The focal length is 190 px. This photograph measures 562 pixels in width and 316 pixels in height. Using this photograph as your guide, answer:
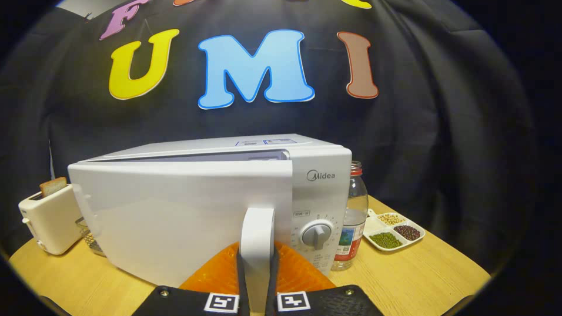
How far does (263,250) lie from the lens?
4.23 inches

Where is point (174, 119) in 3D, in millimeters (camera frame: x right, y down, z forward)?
(-320, -141, 516)

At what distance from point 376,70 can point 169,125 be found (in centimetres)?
73.8

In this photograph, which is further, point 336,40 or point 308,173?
point 336,40

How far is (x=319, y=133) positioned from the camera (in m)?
0.570

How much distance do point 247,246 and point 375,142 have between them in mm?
626

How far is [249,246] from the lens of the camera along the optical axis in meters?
0.107

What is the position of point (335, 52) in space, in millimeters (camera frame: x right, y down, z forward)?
(193, -399, 530)

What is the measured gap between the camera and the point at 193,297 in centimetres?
5.5

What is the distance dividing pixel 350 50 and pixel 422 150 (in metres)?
0.488

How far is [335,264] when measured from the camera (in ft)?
0.855

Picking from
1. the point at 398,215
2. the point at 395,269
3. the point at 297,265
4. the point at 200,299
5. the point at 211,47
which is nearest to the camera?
the point at 200,299

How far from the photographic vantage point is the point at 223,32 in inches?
19.24

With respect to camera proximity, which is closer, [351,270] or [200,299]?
[200,299]

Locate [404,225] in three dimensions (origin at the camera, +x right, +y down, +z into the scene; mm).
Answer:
(303, 177, 364)

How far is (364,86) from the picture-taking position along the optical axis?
1.866ft

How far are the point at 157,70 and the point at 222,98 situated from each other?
272 millimetres

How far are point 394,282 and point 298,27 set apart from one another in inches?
31.43

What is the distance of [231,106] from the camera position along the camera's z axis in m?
0.524

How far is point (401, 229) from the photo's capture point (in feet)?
1.159

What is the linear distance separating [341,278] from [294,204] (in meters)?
0.194

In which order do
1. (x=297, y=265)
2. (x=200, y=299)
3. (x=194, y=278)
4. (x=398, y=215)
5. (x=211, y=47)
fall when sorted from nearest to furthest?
1. (x=200, y=299)
2. (x=194, y=278)
3. (x=297, y=265)
4. (x=398, y=215)
5. (x=211, y=47)

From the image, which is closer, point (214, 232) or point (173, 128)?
point (214, 232)
